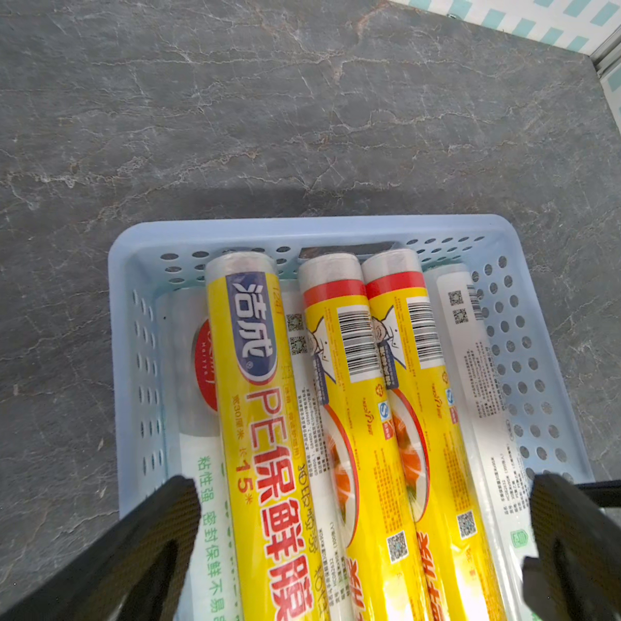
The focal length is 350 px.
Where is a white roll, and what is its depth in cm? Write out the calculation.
Position in the image: (394, 262)
Edges: (362, 270), (417, 258)
Span in the image = √((417 − 362)² + (270 − 258)²) = 56 px
Actual span ≈ 3.6 cm
Distance from the camera = focal length × actual span / span in the image = 350 × 3.6 / 56 = 22.5 cm
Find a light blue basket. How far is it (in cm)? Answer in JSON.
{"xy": [159, 253], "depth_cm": 17.2}
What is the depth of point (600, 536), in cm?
7.0
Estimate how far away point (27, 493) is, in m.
0.19
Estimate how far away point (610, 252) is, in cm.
43.5
